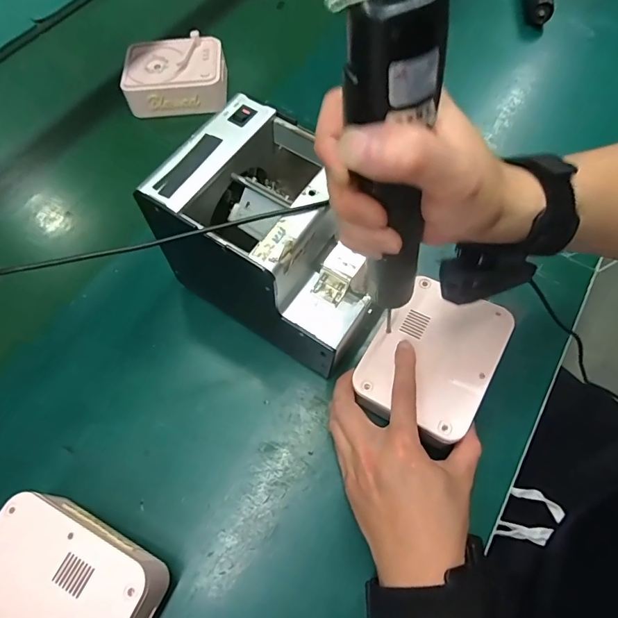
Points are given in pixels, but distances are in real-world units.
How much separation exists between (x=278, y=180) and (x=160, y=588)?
34.5 cm

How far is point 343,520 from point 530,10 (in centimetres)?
73.2

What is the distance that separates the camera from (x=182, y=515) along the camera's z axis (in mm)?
351

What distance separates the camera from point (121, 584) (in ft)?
0.908

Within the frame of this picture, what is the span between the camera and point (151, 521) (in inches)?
13.72

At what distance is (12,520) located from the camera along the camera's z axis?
0.304 metres

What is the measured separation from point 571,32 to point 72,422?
822mm

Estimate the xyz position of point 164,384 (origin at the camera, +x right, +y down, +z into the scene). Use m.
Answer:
(-0.135, 0.070, 0.396)

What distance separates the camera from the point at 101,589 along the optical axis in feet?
0.907

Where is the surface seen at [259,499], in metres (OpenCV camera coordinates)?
(-0.042, 0.160, 0.357)

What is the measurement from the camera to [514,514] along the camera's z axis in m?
0.416

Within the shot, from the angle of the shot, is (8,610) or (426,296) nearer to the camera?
(8,610)

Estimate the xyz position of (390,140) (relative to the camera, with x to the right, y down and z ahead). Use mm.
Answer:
(34, -69, 175)

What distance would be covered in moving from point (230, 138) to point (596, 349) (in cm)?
130.4

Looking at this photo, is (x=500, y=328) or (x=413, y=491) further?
(x=500, y=328)

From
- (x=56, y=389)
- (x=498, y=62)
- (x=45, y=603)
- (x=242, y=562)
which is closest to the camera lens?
(x=45, y=603)

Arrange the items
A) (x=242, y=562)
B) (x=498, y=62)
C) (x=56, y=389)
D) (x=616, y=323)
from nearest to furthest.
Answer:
(x=242, y=562) → (x=56, y=389) → (x=498, y=62) → (x=616, y=323)

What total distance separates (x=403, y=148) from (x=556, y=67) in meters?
0.587

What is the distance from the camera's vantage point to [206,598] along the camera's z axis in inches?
12.92

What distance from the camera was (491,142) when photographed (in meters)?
0.528

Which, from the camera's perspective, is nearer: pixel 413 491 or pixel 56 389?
pixel 413 491

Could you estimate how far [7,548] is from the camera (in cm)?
29.4

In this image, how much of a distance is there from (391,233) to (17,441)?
0.374 meters
